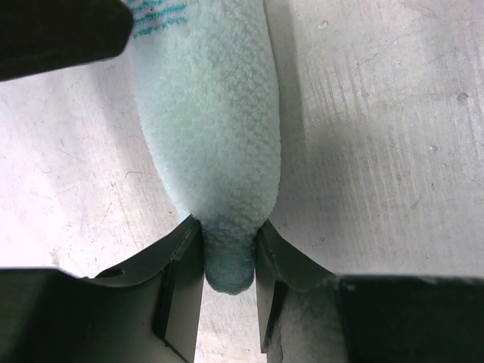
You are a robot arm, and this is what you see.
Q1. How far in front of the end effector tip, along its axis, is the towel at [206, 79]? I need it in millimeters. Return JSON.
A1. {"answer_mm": 13}

